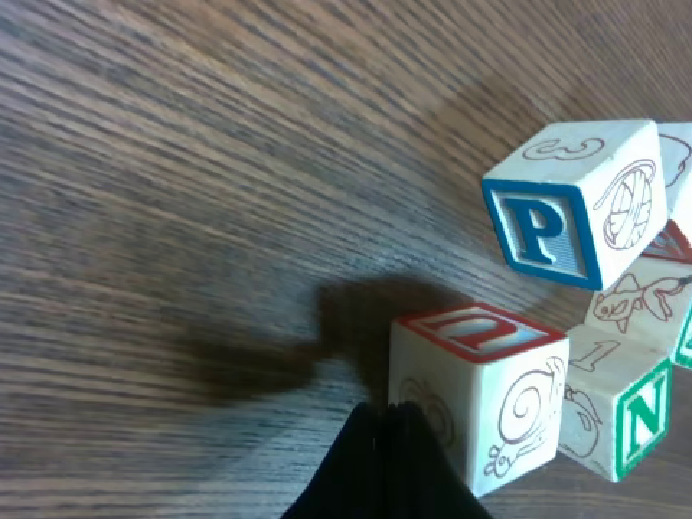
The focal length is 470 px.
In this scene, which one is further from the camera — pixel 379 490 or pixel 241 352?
pixel 241 352

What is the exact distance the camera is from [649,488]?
0.21m

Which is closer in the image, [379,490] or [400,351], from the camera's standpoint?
[379,490]

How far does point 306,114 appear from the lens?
0.298ft

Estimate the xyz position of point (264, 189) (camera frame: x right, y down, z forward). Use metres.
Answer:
(-0.015, -0.013, 0.090)

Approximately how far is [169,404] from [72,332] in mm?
21

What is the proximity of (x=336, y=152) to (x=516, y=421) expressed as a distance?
0.212 ft

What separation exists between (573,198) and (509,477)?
59 millimetres

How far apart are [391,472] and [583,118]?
0.12m

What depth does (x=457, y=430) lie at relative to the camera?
87 millimetres

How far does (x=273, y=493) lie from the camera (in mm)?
104

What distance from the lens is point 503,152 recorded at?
119 millimetres

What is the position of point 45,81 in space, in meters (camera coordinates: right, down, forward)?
(-0.043, -0.026, 0.071)

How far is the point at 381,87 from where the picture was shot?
0.10m

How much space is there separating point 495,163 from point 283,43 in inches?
2.38

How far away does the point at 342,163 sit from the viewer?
97mm

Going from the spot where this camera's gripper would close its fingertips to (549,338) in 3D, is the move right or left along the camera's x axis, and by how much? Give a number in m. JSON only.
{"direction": "right", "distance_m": 0.034}

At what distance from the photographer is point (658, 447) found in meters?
0.20

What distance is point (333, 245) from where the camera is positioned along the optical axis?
9.9 centimetres

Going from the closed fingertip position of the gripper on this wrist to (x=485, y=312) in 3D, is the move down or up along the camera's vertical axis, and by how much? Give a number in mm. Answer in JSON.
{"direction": "up", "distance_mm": 21}

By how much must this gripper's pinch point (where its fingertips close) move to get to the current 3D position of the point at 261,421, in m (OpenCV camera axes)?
(-0.025, 0.000, 0.004)

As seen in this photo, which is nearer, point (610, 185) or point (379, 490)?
point (379, 490)

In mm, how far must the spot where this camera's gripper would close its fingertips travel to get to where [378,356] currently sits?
19

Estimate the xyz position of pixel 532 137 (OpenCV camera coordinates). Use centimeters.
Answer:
(5.0, -3.2, 12.0)
